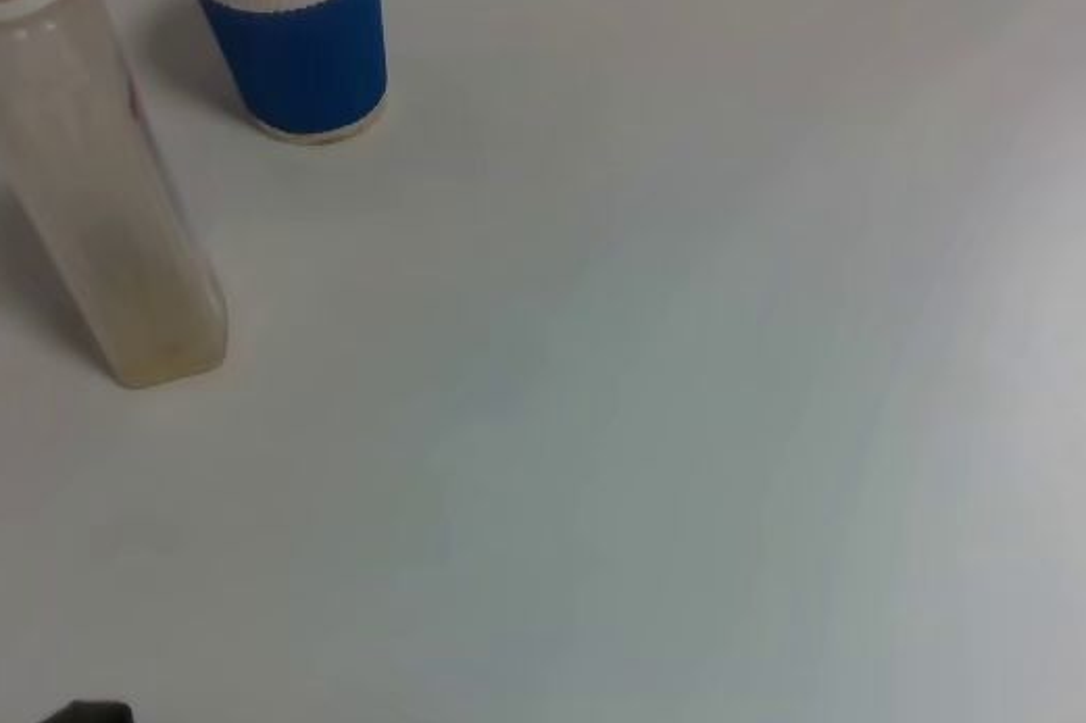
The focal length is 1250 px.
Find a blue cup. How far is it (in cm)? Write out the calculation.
Position in the image: (292, 53)
Endpoints: (228, 66), (386, 66)
Apparent size = 386 - 228 = 158 px
True size ≈ 5.9 cm
Depth = focal length · true size / apparent size = 1250 · 5.9 / 158 = 46.7 cm
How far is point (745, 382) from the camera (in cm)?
43.5
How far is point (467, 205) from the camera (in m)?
0.49
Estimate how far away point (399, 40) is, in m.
0.55
